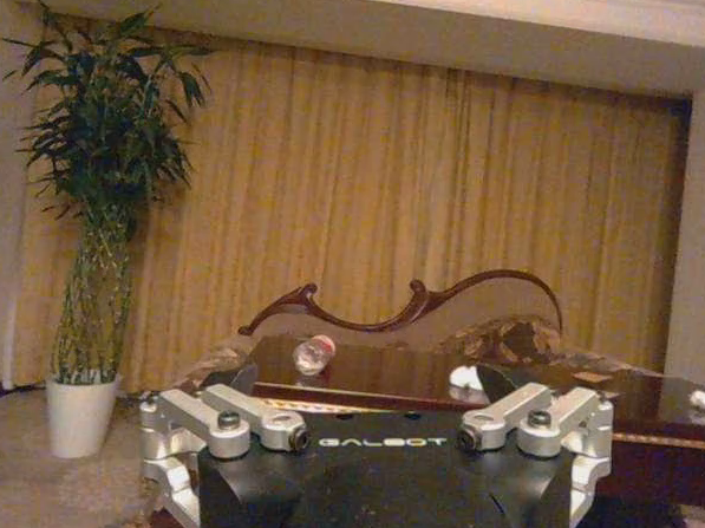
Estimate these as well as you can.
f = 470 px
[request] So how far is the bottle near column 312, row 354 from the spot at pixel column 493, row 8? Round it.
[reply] 7 ft.
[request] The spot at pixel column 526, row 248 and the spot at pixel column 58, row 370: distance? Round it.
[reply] 9 ft.
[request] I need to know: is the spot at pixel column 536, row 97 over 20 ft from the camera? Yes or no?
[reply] No.
